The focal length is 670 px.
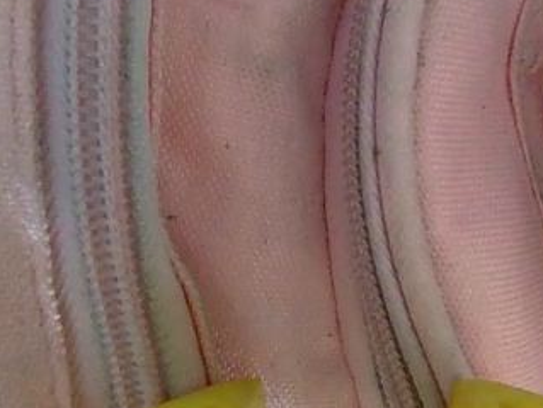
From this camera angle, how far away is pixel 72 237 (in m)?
0.078

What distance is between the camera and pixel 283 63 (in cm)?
9.4

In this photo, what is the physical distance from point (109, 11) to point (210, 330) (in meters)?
0.045

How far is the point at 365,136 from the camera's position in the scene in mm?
92

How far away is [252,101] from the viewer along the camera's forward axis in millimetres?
94

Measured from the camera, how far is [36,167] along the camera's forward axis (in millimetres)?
76

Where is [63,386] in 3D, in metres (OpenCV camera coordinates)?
(-0.024, 0.021, 0.083)

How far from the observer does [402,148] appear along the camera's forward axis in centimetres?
9.2

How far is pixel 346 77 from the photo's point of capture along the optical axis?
9.3 cm

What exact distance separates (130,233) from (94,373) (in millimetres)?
17

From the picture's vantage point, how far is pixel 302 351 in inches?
3.95

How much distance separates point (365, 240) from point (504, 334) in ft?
0.095

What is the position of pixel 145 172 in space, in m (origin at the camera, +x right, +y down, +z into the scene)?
(-0.014, -0.004, 0.079)

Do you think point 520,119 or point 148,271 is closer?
point 148,271

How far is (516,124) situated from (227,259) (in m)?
0.051

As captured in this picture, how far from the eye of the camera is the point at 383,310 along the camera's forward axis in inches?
3.76

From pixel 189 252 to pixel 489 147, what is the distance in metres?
0.048

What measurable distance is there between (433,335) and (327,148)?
31 mm

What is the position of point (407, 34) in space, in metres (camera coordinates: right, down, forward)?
(0.019, -0.024, 0.090)

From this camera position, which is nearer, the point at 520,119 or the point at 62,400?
the point at 62,400
